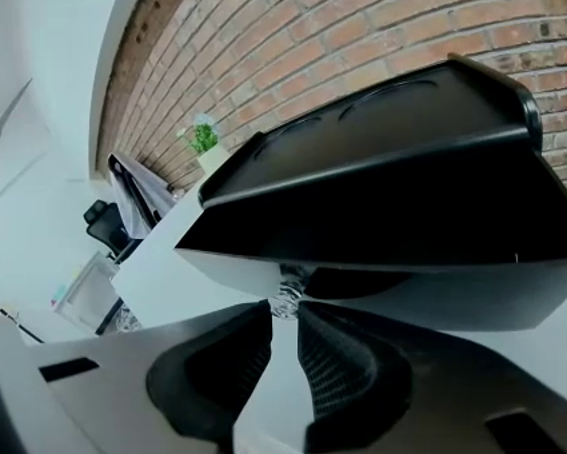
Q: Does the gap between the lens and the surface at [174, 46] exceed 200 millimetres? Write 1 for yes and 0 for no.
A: 1
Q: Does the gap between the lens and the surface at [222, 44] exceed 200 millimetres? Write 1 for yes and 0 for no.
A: 1
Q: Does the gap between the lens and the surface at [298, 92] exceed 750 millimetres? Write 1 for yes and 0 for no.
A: 0
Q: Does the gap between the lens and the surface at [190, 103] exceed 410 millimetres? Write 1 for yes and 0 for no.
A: 1
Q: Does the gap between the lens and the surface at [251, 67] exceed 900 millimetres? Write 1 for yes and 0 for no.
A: 0
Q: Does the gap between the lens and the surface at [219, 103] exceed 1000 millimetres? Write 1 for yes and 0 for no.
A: 0
